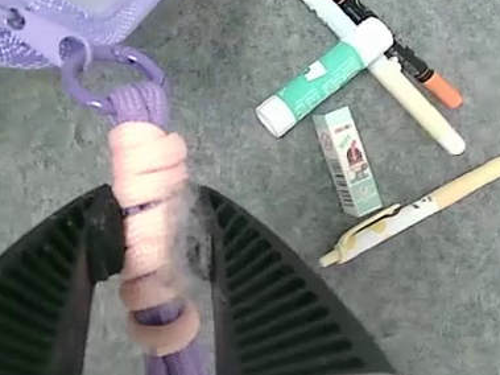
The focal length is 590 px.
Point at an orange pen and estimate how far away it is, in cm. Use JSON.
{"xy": [354, 4], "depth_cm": 33.1}
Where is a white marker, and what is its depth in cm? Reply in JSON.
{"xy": [389, 75], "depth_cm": 33.6}
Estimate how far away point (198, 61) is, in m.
0.32
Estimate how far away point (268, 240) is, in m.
0.11
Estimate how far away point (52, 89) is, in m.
0.30
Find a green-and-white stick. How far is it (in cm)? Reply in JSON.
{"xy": [323, 75], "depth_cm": 30.9}
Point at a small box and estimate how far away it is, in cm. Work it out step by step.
Location: (346, 161)
Edges: (329, 112), (366, 213)
Size in the image = √((366 - 329)² + (213 - 112)²) = 108 px
Actual size ≈ 5.8 cm
Depth = focal length · actual size / size in the image = 590 · 5.8 / 108 = 31.7 cm
